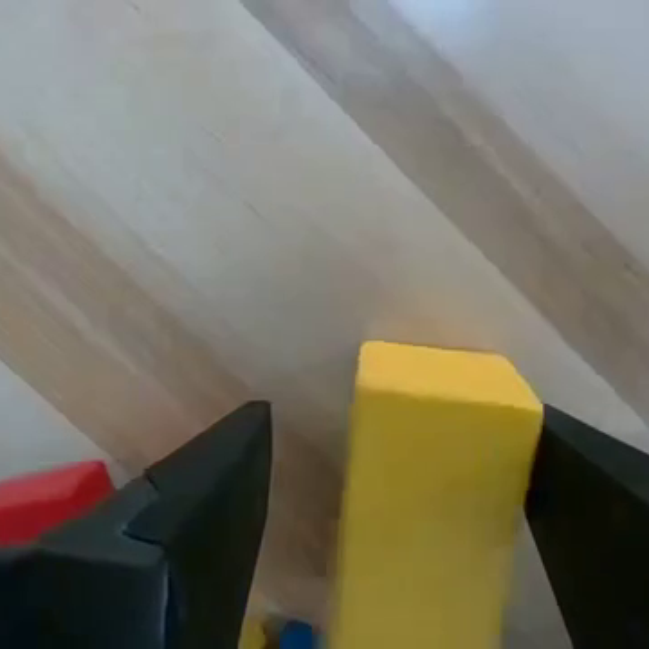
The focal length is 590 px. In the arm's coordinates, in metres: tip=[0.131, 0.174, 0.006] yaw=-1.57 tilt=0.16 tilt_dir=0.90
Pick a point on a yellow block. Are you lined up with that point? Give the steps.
Yellow block: at (444, 469)
Going straight down, the gripper lands at: (391, 428)
Offset right in the picture ≈ 0.008 m
Offset up in the picture ≈ 0.001 m
Picture right, in the arm's axes = (cos(yaw), sin(yaw)) = (cos(-1.57), sin(-1.57)) = (0.001, -1.000)
Picture up, in the arm's axes = (-sin(yaw), cos(yaw)) = (1.000, 0.001)
Move = offset right × picture right + offset up × picture up = 0.008 × (0.001, -1.000) + 0.001 × (1.000, 0.001) = (0.001, -0.008) m
Target = tip + move = (0.131, 0.174) + (0.001, -0.008) = (0.132, 0.166) m
Length of the move = √(0.001² + (-0.008)²) = 0.008 m
Lined up (within 0.02 m)? 0.008 < 0.02, so yes
